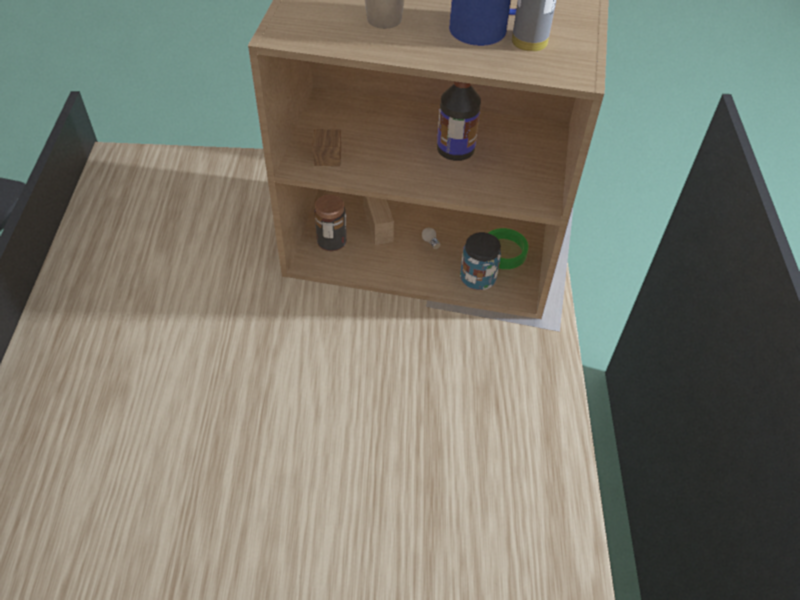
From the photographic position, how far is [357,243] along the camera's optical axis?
5.277 ft

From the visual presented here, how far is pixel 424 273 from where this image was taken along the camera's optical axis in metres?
1.562

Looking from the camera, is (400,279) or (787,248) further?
(400,279)

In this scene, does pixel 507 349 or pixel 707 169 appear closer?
pixel 507 349

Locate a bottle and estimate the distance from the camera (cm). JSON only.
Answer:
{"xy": [458, 122], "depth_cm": 132.1}

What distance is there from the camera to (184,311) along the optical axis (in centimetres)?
150.4

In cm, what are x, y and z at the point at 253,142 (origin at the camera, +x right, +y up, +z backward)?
(-60.5, 65.0, -318.4)

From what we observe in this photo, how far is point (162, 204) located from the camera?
1.685m

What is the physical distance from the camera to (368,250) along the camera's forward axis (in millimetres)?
1597

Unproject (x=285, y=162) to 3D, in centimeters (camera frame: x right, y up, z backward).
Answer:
(-20.4, 24.5, -137.5)

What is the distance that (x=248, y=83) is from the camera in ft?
11.258

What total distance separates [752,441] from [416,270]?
720mm

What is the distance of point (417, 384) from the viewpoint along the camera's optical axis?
4.634ft

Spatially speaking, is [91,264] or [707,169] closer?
[91,264]

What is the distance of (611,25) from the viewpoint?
3.794 m

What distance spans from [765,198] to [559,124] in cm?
41.5

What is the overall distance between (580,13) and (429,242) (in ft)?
1.801

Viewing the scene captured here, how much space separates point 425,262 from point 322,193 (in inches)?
11.72

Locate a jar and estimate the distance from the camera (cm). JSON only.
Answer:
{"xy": [330, 223], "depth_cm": 152.1}
